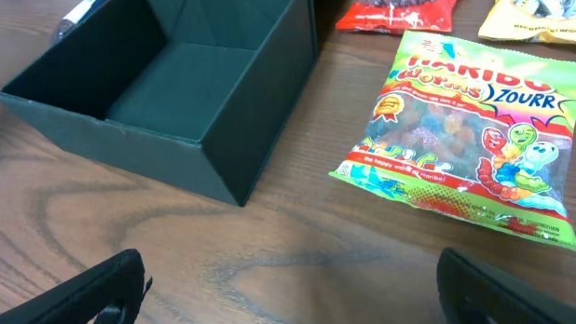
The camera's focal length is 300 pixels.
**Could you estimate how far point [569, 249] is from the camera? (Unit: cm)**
17.9 cm

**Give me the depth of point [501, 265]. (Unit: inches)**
7.1 in

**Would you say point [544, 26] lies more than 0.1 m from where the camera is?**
Yes

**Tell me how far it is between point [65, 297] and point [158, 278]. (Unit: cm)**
15.9 cm

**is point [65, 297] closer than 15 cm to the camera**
Yes

